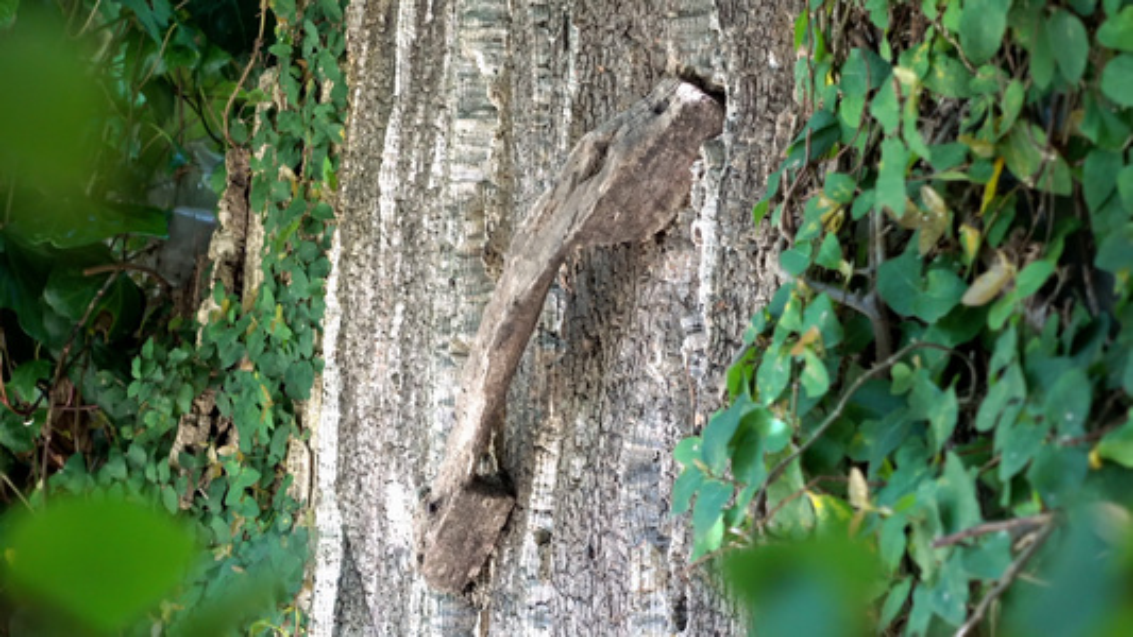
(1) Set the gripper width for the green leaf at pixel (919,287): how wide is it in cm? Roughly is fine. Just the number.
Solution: 5
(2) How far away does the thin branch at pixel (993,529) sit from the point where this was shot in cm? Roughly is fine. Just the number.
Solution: 111
